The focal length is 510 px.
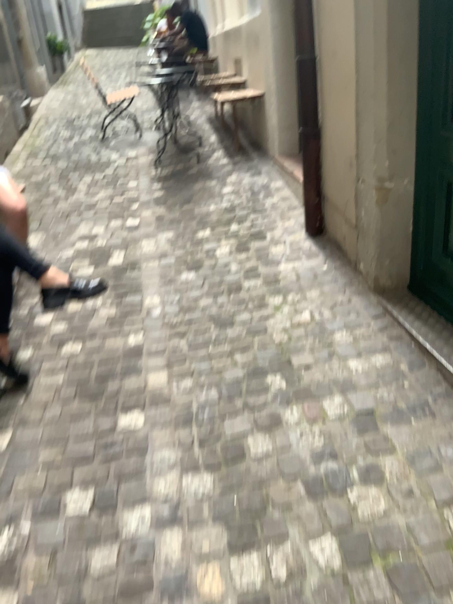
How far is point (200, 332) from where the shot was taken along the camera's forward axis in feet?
7.77

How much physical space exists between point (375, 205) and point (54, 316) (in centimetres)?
167

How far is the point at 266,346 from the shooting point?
2219mm

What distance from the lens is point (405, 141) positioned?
7.18 feet

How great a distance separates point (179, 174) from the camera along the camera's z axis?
4.41m

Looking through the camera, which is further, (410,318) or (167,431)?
(410,318)

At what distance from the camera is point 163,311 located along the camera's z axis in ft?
8.41

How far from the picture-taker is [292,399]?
193 cm

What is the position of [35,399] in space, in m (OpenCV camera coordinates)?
(-0.77, 0.42, 2.06)

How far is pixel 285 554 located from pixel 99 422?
0.86 meters

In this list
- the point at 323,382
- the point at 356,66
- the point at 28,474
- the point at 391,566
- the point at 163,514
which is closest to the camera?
the point at 391,566

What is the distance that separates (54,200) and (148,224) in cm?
106

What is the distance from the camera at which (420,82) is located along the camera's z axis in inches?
81.1

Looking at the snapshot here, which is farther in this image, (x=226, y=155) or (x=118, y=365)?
(x=226, y=155)

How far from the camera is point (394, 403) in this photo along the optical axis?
72.6 inches

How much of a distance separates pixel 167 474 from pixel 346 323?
1074mm

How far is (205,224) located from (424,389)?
197 centimetres

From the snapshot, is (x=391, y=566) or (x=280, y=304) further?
(x=280, y=304)

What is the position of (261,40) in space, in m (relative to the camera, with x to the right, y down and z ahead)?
(0.30, -2.12, 4.20)

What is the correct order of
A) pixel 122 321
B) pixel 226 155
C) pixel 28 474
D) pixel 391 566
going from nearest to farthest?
pixel 391 566, pixel 28 474, pixel 122 321, pixel 226 155

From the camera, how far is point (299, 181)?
3.62 meters

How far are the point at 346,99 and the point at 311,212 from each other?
30.6 inches

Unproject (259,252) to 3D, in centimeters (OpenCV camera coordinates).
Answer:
(20, -25, 297)
